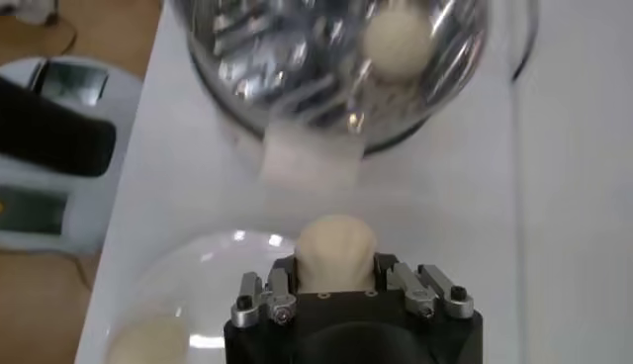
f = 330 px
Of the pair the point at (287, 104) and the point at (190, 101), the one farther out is the point at (190, 101).
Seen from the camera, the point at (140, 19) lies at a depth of 1.262 metres.
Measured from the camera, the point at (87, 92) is 0.954 metres away.
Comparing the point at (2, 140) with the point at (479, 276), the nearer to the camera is the point at (479, 276).
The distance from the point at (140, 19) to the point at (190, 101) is 1.079 metres.
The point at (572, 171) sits 0.559 metres from the camera.
